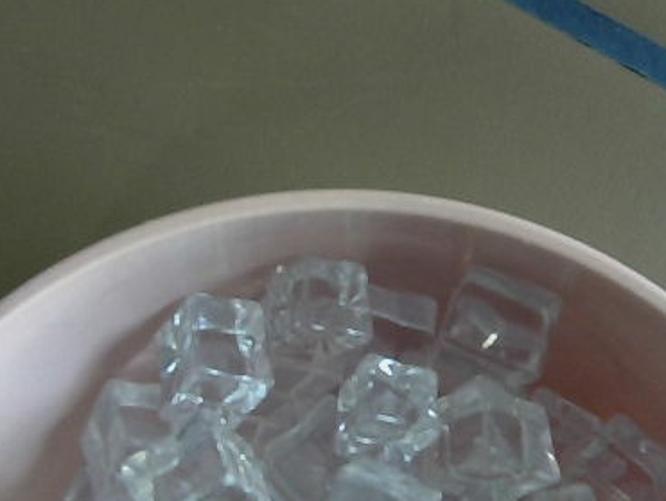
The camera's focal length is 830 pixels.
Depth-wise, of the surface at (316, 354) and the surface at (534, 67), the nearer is the surface at (316, 354).
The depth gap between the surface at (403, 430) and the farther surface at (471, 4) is 5.7 cm.
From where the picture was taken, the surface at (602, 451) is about 18.9 cm away.
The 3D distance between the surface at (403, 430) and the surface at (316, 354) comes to 2.6 cm.
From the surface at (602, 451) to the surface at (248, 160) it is 12.8 cm.
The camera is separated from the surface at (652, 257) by 23.6 cm.
